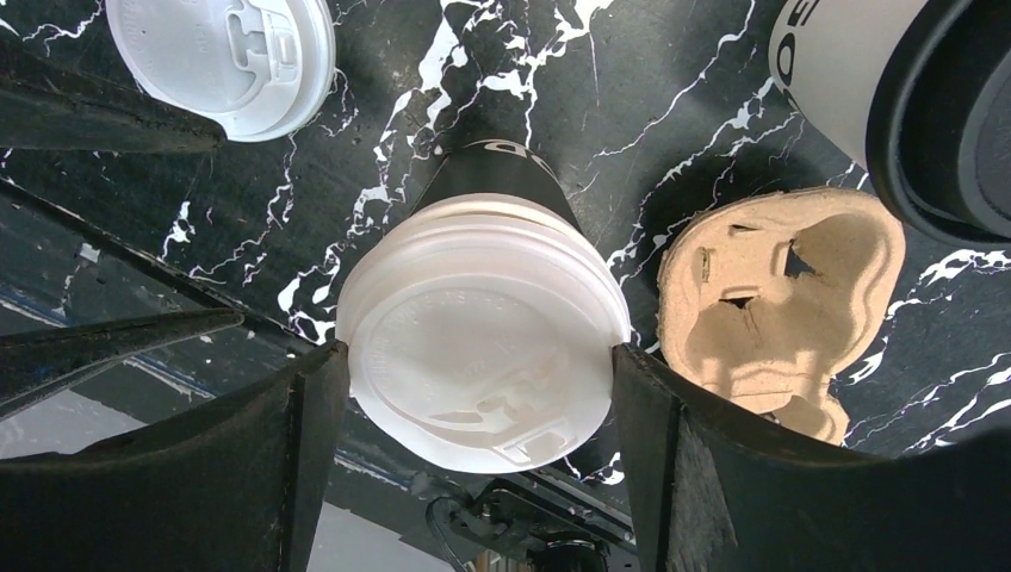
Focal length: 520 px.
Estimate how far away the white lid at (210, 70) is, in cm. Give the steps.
True size ≈ 8.2 cm
Endpoints: (131, 70), (333, 70)
Size in the image = 333 − 131 = 202 px
Distance = focal length × true size ÷ size in the image = 520 × 8.2 ÷ 202 = 21.1 cm
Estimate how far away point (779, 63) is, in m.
0.210
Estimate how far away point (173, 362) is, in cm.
32.7
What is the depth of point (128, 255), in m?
0.284
